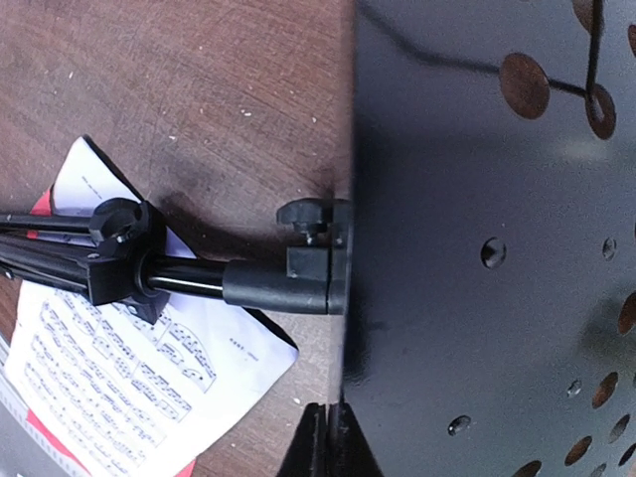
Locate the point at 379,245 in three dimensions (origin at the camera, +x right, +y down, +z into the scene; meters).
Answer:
(0.017, 0.003, 0.100)

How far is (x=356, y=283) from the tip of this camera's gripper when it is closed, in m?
0.042

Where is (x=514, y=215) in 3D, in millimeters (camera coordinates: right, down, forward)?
(65, -7, 102)

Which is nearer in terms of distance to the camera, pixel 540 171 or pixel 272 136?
pixel 540 171

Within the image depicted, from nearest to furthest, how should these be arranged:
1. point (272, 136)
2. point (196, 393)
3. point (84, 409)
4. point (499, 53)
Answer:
point (499, 53) < point (272, 136) < point (196, 393) < point (84, 409)

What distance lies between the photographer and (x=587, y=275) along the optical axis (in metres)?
0.105

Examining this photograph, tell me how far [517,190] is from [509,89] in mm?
36

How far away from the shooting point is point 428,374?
0.101 metres

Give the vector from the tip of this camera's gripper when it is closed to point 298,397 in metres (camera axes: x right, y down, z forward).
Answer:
(-0.016, 0.042, 0.093)

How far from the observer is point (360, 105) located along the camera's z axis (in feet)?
0.338

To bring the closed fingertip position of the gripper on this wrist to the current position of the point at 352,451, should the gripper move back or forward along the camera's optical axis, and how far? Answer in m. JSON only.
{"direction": "back", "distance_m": 0.028}

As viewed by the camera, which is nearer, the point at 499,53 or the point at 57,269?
the point at 499,53

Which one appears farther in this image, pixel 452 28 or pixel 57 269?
pixel 57 269

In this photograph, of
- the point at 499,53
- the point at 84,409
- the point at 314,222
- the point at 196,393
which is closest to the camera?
the point at 499,53

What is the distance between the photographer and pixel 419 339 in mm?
101

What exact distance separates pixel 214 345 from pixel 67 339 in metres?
0.151

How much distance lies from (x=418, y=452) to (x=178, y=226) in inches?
6.56

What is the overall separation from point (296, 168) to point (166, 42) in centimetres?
12.0

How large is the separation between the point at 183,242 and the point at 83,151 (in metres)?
0.104

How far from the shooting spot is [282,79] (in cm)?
16.3

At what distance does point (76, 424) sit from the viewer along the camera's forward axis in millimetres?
228

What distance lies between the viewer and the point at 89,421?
22.4 centimetres

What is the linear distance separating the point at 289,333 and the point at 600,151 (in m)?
0.175

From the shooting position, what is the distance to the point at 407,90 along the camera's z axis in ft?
0.339

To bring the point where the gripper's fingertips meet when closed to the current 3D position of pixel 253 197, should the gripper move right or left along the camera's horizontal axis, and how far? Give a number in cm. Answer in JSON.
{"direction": "left", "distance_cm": 3.8}

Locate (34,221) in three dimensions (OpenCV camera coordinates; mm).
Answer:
(-212, -11, 184)

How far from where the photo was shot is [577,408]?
10.9 cm
